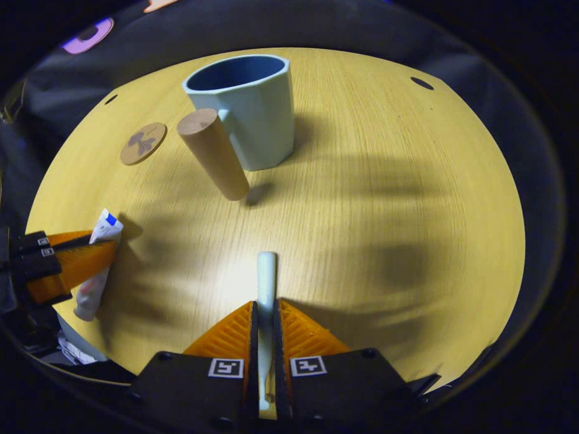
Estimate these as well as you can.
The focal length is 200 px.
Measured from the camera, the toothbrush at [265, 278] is 124 mm away.
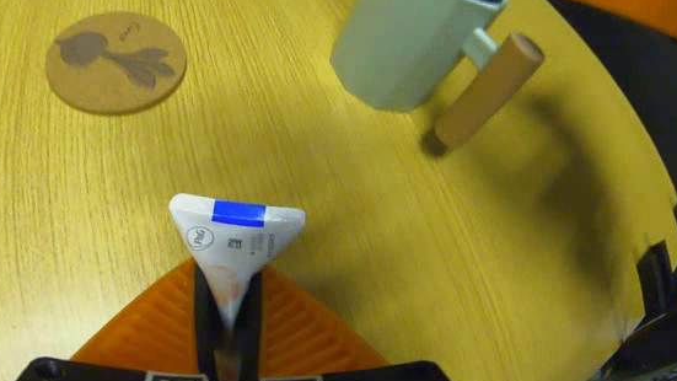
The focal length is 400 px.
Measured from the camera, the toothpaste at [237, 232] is 119 mm away.
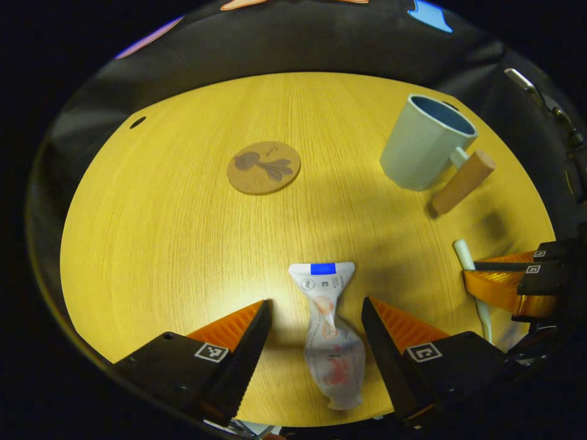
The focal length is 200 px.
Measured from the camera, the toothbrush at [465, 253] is 137 mm away.
